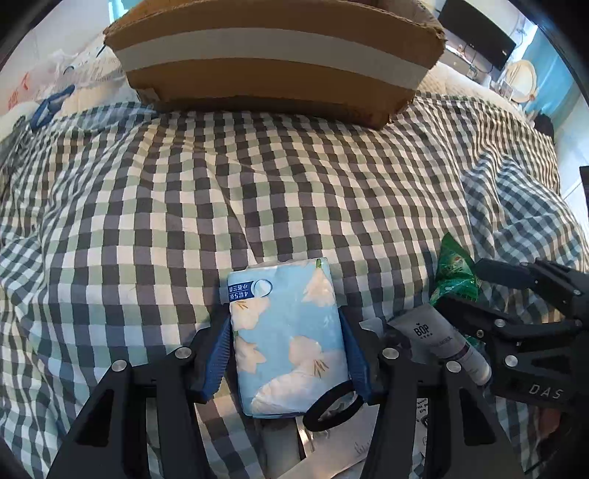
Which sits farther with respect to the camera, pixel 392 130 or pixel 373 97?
pixel 392 130

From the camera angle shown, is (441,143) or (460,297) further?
(441,143)

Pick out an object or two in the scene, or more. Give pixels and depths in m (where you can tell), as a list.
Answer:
- tissue pack (287, 339): 0.092 m
- black ring (333, 407)
- box (272, 55): 0.123 m

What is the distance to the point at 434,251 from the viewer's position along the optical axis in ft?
0.488

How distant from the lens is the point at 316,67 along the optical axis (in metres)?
0.134

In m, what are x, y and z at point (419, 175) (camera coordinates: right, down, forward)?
(0.127, -0.071, 0.181)

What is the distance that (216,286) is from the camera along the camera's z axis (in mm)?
107

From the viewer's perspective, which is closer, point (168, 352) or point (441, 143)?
point (168, 352)

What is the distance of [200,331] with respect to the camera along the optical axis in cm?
9.0

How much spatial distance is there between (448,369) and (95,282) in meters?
0.150

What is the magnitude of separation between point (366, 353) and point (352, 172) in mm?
138

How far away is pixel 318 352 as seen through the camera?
9.0 cm

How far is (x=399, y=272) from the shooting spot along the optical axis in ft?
0.449

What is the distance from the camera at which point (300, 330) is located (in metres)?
0.094

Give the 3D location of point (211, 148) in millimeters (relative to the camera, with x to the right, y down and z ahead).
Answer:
(-59, -80, 159)

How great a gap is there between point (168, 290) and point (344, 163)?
0.156 meters

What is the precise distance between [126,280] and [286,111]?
19.8 centimetres

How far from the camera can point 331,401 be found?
0.081 metres
